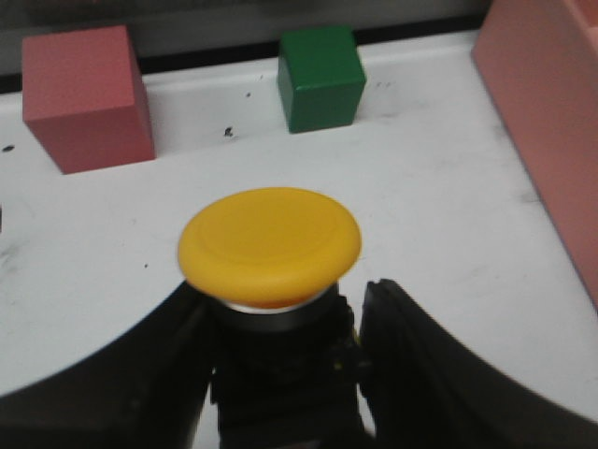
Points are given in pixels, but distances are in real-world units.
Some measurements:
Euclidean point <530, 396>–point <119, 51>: 27.6 centimetres
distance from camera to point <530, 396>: 7.2 centimetres
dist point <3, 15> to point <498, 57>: 32.8 centimetres
